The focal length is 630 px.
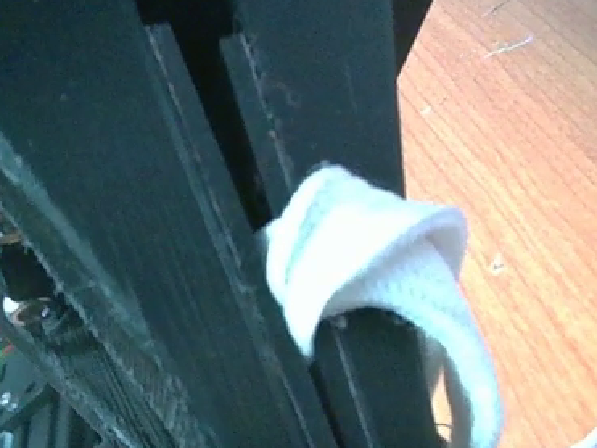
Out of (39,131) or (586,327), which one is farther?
(586,327)

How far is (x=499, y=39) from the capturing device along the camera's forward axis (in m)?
0.275

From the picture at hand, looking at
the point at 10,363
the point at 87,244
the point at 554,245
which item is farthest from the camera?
the point at 10,363

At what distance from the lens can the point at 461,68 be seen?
281 mm

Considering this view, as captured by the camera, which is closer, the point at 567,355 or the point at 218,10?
the point at 218,10

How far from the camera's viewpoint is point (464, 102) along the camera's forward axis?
0.269 m

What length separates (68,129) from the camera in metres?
0.048

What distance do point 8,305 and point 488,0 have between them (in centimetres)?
27.1

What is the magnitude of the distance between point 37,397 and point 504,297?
287 mm

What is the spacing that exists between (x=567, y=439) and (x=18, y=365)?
0.351 m

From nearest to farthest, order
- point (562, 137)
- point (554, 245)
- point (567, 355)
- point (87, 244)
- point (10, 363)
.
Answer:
point (87, 244), point (567, 355), point (554, 245), point (562, 137), point (10, 363)

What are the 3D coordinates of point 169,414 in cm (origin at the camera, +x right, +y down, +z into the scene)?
(-1.0, 1.5, 4.9)

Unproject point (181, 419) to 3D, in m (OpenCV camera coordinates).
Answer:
(-0.009, 0.015, 0.048)

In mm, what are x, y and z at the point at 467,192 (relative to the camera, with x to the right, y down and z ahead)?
(64, -12, 243)

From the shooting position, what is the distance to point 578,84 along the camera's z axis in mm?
235

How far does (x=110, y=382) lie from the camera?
0.257 feet

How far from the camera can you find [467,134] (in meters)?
0.258

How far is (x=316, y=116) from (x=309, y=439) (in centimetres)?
2.8

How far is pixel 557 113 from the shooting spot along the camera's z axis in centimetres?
23.5

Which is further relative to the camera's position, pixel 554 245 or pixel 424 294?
pixel 554 245

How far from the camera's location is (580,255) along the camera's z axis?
7.90 inches

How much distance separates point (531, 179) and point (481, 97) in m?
0.052
